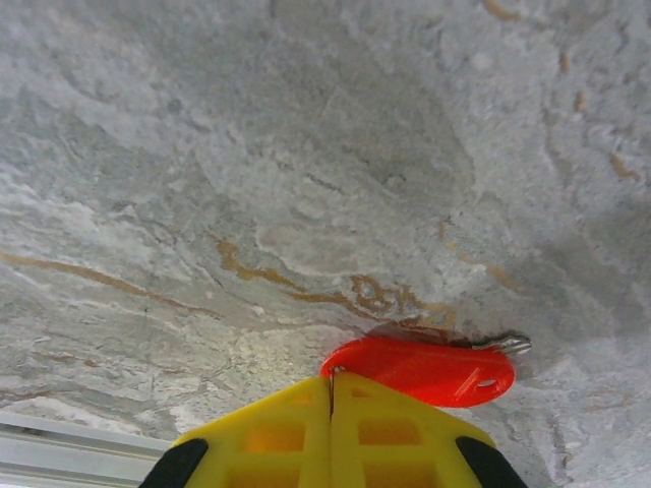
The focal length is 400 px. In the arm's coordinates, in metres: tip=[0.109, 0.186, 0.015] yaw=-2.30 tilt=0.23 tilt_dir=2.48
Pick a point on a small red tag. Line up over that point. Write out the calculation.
Small red tag: pixel (422, 369)
Spot straight below the gripper: (330, 369)
Error right in the image ≈ 0.022 m
Error up in the image ≈ 0.004 m
Image right, in the arm's axes = (cos(yaw), sin(yaw)) = (cos(-2.30), sin(-2.30)) = (-0.666, -0.746)
Image up, in the arm's axes = (-sin(yaw), cos(yaw)) = (0.746, -0.666)
Move = error right × image right + error up × image up = 0.022 × (-0.666, -0.746) + 0.004 × (0.746, -0.666) = (-0.012, -0.019) m
New position = tip + move = (0.109, 0.186) + (-0.012, -0.019) = (0.097, 0.167) m
Distance to move = √((-0.012)² + (-0.019)²) = 0.022 m
Lined up before moving (within 0.02 m)? 0.022 ≥ 0.02, so no
